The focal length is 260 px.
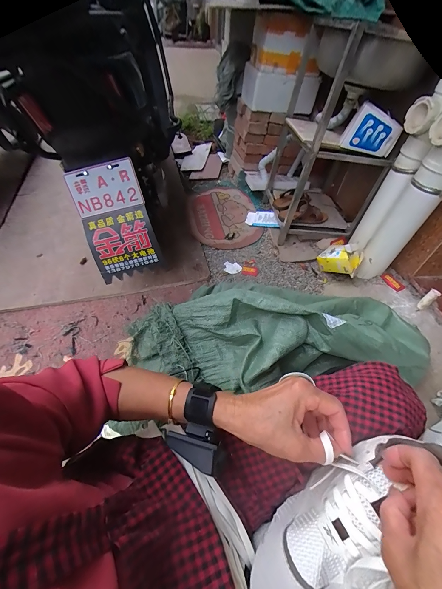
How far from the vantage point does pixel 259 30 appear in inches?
45.87

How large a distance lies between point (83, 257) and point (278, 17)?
1.254 meters

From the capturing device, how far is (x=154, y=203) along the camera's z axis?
1.002 metres

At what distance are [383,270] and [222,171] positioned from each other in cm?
112.2

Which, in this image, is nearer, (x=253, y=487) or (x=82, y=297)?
(x=253, y=487)

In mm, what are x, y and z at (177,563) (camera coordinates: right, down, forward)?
(-42, 259, 251)

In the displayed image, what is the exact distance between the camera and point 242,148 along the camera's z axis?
1421 mm

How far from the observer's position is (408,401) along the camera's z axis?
34.0 centimetres

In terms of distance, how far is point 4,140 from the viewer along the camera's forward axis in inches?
24.40

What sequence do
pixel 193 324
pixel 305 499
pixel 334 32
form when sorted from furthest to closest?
pixel 334 32
pixel 193 324
pixel 305 499

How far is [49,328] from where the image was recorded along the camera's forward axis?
89.6cm

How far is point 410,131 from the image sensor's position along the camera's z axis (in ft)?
2.697

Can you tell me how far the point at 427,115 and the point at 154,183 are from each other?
0.923 m

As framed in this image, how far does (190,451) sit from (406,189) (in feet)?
3.356

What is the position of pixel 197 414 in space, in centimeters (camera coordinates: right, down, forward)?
(-2.7, 13.4, 29.3)

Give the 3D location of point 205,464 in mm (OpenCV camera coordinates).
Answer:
(-16, 180, 276)

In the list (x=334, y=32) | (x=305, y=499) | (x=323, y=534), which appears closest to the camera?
(x=323, y=534)

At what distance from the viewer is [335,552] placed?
24.7cm

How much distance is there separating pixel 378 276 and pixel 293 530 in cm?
100.9

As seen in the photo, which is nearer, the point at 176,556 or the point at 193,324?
the point at 176,556

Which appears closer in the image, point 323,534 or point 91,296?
point 323,534

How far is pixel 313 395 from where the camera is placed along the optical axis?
0.271m

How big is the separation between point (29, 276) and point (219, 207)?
947mm
